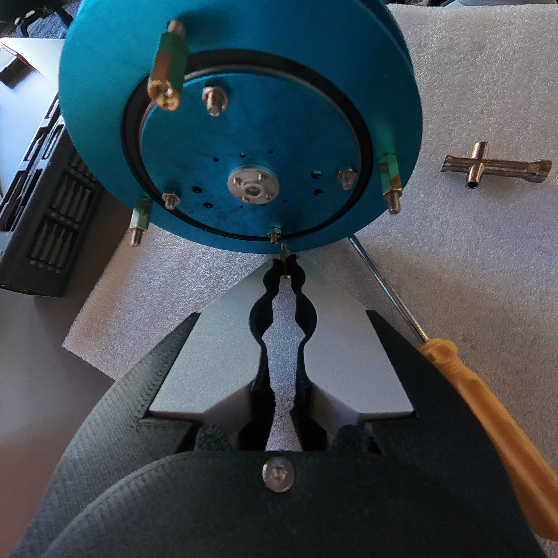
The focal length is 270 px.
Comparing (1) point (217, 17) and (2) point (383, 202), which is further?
(2) point (383, 202)

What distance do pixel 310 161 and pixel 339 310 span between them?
52 mm

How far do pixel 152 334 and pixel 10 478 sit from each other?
4.70 inches

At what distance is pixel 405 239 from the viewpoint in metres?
0.143

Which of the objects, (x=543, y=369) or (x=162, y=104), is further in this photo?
(x=543, y=369)

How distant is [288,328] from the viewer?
14.6cm

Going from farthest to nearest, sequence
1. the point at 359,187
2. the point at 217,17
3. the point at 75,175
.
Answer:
the point at 75,175, the point at 359,187, the point at 217,17

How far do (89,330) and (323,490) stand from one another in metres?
0.192

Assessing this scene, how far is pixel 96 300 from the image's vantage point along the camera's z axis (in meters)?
0.190

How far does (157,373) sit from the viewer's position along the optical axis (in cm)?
7.5

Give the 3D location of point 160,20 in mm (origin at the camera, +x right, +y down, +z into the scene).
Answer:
(-26, -57, 62)

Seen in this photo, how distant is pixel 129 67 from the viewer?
7.1 centimetres

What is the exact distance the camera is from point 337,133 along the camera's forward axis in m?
0.082

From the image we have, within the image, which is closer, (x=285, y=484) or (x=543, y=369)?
(x=285, y=484)

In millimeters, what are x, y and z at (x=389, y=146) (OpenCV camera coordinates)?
(35, -42, 86)

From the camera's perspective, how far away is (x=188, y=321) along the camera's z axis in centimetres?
9.3

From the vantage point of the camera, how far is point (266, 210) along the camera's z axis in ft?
0.370

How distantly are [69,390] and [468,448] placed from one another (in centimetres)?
21.3

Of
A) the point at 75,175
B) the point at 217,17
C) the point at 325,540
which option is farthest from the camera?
the point at 75,175

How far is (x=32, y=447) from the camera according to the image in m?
0.168

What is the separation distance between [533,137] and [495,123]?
20mm

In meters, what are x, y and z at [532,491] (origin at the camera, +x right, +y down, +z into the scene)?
(0.084, 0.071, 0.086)
